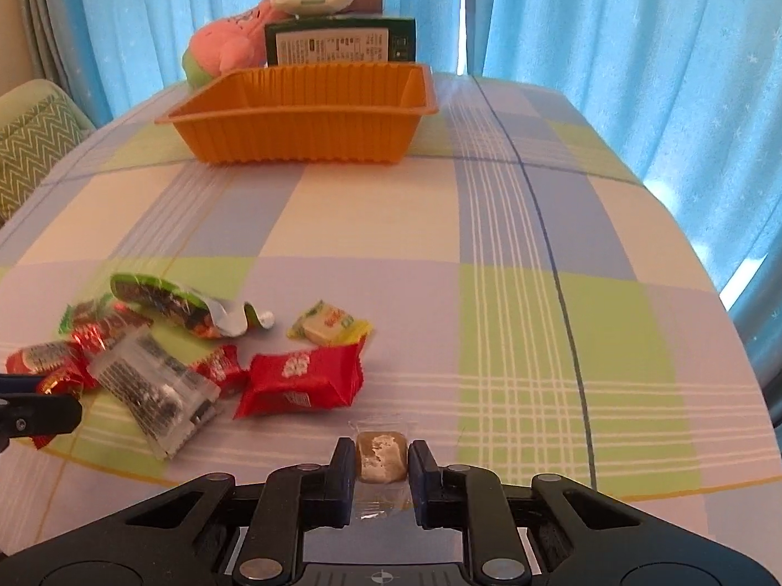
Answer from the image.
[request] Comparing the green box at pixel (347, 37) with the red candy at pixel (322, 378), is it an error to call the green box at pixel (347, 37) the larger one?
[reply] no
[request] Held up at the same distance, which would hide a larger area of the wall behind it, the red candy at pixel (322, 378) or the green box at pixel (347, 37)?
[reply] the green box
